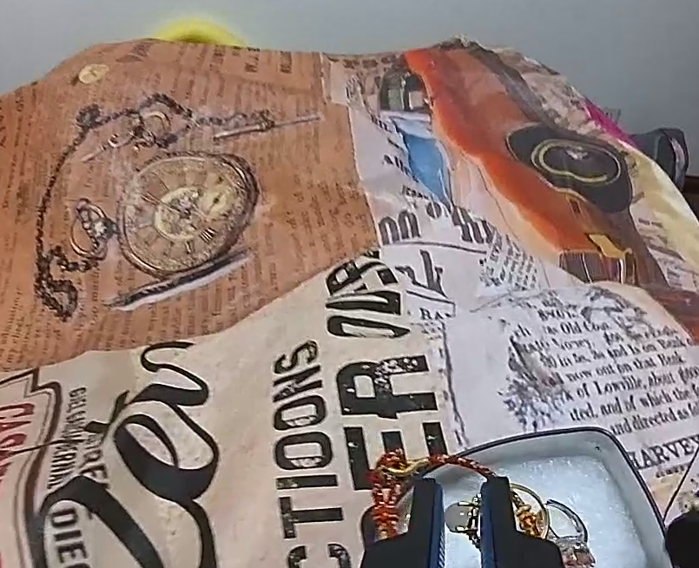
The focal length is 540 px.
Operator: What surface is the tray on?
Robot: A newspaper-print fabric cover
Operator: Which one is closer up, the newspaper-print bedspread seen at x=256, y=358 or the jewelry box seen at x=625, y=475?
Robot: the jewelry box
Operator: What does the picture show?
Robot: A gripper reaches over a white tray holding small jewelry-like items, including a red and yellow braided cord, on fabric printed with newspaper text, a pocket watch and an orange car.
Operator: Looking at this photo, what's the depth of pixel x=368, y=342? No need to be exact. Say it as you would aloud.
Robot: twenty-five centimetres
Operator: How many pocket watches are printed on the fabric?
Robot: There is one pocket watch printed on it.
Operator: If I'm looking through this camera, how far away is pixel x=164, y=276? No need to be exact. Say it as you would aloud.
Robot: forty-two centimetres
